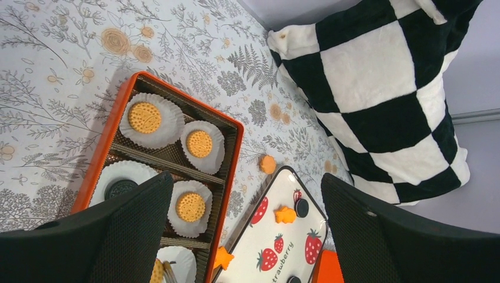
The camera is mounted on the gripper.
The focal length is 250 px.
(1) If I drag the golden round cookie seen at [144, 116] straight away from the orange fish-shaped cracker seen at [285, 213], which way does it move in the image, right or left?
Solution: left
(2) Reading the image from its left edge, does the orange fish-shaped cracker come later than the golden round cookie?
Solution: yes
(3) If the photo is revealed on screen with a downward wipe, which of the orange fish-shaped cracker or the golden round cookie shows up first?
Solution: the golden round cookie
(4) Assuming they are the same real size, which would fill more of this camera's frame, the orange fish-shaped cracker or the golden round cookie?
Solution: the golden round cookie
